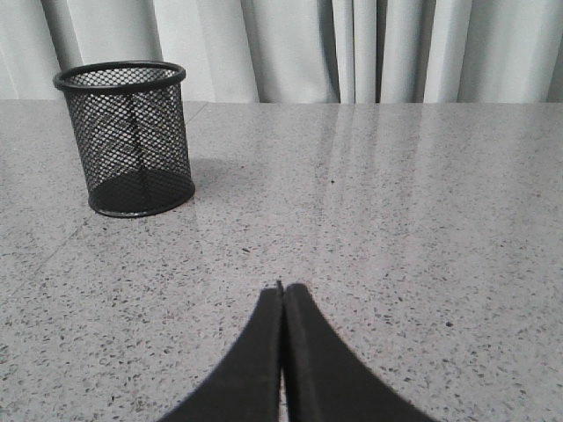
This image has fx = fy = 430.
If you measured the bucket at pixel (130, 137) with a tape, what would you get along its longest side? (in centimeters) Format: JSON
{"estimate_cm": 12.8}

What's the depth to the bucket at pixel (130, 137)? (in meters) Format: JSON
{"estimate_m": 0.299}

